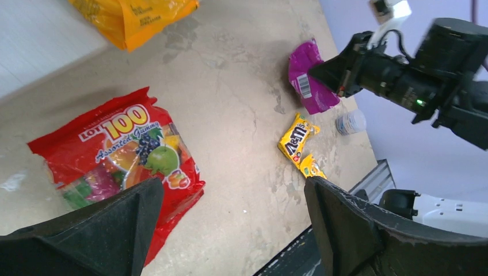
Could you work out how far sideways the hand needs to shift to line up with the purple bag seen at <319, 99>?
Right 15.2 cm
Which lies nearer to the arm's fingertips, the red bag seen at <117, 146> or the small yellow packet seen at <302, 129>?
The red bag
